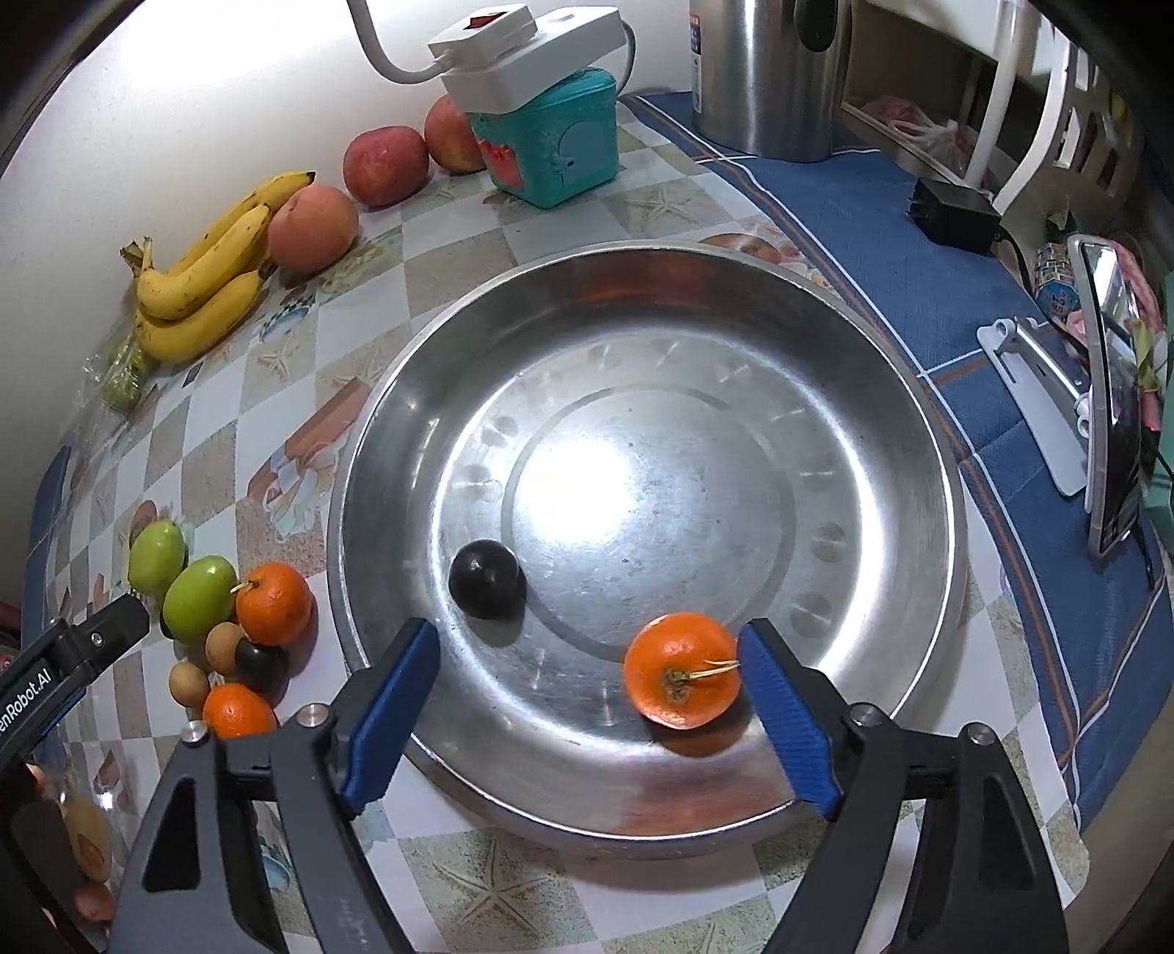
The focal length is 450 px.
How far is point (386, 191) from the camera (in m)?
0.267
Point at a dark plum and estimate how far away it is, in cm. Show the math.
Pixel: (487, 580)
Edges: (487, 540), (487, 620)
Span in the image = 620 - 540 = 80 px
Actual span ~ 2.8 cm
Depth = focal length * actual span / span in the image = 450 * 2.8 / 80 = 15.8 cm
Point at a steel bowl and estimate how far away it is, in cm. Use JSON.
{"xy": [732, 309], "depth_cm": 18.1}
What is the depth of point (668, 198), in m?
0.237
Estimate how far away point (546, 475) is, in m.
0.182
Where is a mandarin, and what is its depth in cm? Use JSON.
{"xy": [684, 668], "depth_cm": 12.0}
